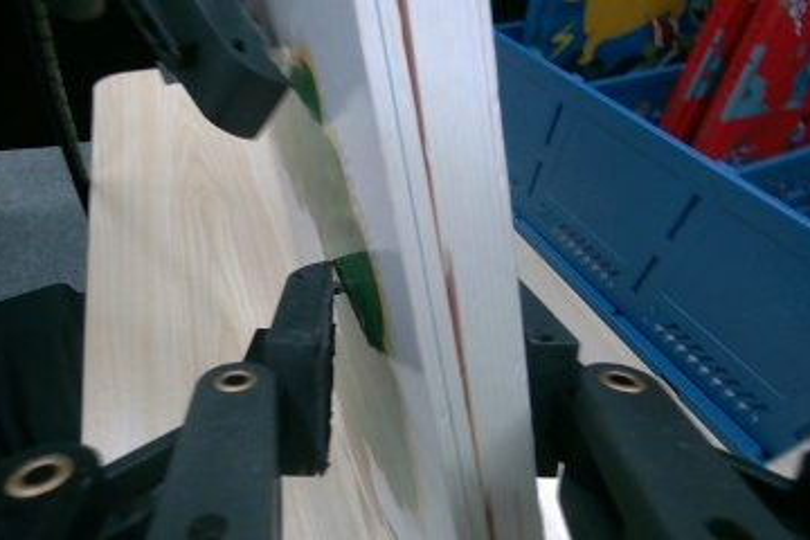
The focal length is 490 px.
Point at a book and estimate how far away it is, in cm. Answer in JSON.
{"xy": [698, 75], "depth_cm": 25.9}
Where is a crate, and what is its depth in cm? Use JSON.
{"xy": [685, 239], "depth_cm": 20.7}
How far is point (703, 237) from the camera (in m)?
0.200
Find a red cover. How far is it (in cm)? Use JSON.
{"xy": [768, 113], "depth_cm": 25.9}
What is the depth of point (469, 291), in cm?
6.4
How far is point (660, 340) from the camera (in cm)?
23.4
